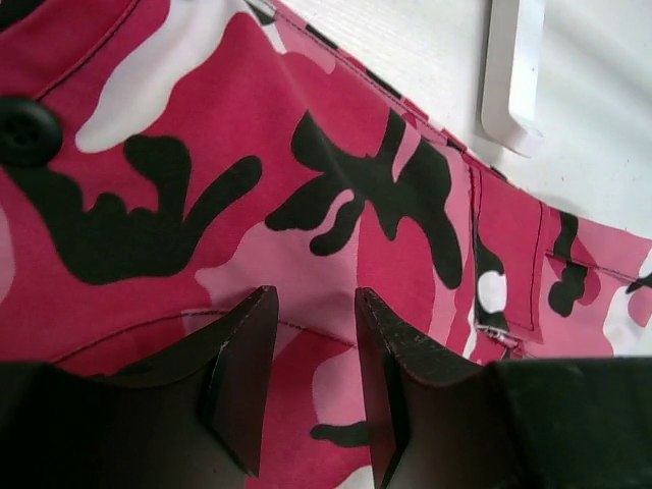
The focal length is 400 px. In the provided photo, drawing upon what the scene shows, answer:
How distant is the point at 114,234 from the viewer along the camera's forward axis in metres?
0.122

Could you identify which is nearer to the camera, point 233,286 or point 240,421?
point 240,421

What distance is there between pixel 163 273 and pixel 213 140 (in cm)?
4.7

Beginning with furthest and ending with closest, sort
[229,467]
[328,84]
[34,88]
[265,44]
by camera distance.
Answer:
[328,84] > [265,44] > [34,88] > [229,467]

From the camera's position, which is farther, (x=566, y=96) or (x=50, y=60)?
(x=566, y=96)

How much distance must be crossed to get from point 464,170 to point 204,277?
0.154 meters

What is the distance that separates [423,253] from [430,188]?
3.1 centimetres

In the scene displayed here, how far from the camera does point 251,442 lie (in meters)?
0.105

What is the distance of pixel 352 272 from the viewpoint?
152 millimetres

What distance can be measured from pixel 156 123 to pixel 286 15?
0.099m

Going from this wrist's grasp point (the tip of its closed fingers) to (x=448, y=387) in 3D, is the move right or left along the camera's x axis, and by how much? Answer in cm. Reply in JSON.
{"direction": "right", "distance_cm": 1.9}

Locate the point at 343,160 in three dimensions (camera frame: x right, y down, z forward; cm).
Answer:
(0.6, -3.7, 16.3)

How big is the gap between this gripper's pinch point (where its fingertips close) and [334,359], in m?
0.026

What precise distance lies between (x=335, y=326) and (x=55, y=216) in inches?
3.85

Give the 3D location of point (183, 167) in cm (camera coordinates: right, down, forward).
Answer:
(-4.7, -2.7, 12.9)

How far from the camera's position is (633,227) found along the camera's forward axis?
347mm

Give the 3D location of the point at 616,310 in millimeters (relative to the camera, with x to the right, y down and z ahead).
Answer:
(189, 39, 258)

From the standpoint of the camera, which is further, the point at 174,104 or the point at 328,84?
the point at 328,84

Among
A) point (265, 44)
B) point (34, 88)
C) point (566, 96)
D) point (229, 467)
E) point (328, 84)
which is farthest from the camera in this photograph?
point (566, 96)

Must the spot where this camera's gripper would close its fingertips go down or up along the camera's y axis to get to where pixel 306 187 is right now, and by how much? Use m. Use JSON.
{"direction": "up", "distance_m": 0.039}

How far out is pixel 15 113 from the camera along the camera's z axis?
109 mm

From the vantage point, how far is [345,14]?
0.666 feet

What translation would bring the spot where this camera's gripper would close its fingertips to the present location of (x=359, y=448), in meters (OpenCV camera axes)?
(0.018, 0.062, 0.008)

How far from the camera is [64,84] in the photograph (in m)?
0.115

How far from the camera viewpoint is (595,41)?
306 millimetres

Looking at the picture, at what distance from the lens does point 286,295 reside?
0.145 metres

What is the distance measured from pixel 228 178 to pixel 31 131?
0.056 meters
